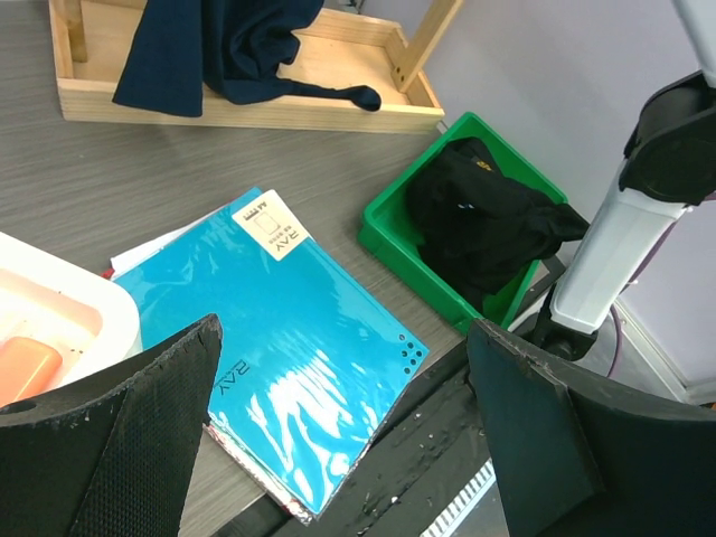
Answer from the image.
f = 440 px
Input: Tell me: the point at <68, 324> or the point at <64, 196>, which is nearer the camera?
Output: Closer: the point at <68, 324>
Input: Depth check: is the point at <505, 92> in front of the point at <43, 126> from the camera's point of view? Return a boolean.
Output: False
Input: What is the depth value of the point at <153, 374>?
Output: That's 97 mm.
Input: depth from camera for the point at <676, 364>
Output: About 761 mm from the camera.
